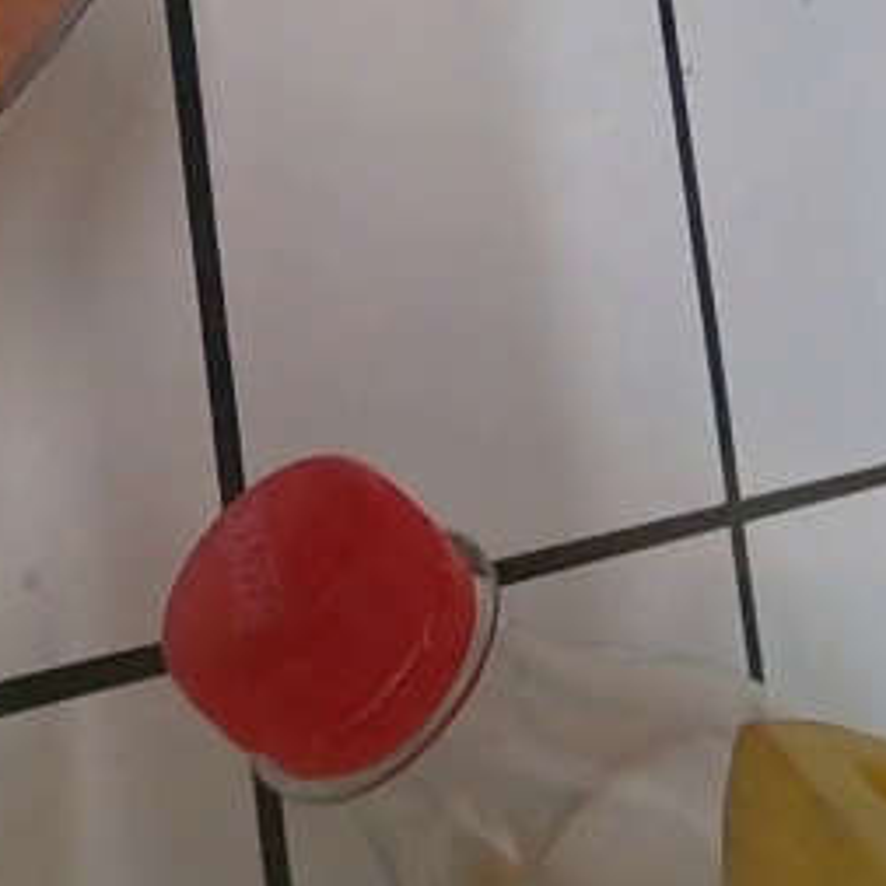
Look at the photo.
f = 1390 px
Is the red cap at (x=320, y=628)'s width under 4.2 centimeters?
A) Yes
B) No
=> A
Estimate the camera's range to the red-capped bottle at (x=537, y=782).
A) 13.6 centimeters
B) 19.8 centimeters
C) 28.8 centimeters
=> B
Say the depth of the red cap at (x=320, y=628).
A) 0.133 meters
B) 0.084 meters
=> A
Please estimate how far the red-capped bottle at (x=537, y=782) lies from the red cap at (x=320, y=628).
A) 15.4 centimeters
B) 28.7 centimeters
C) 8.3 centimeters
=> C
